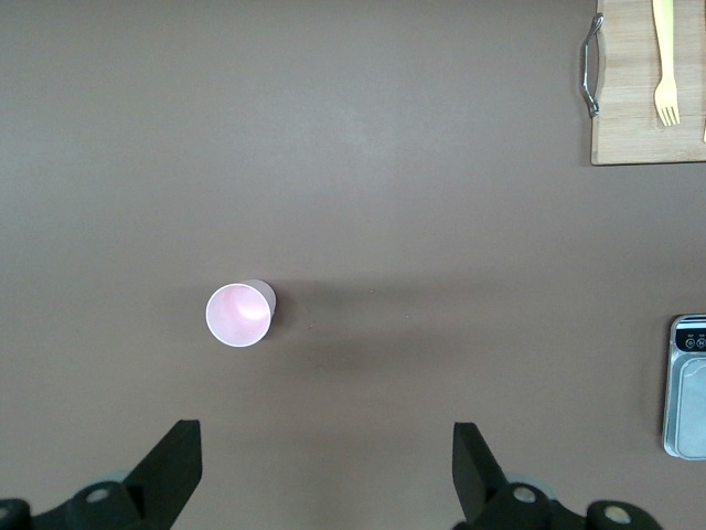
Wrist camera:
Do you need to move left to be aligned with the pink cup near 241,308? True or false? true
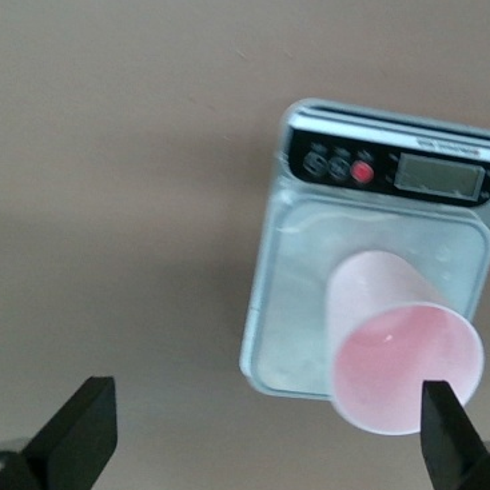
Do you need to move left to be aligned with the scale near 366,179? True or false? false
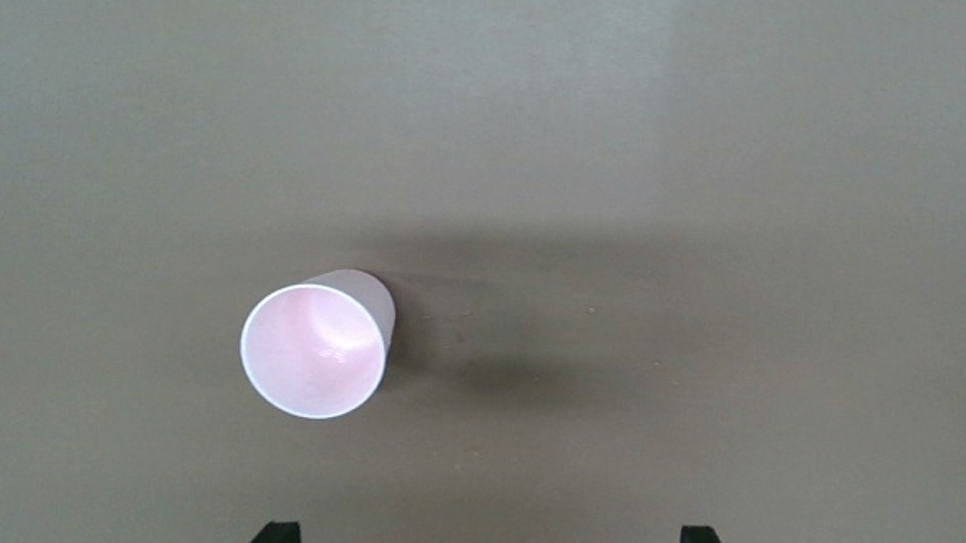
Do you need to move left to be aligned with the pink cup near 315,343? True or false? true
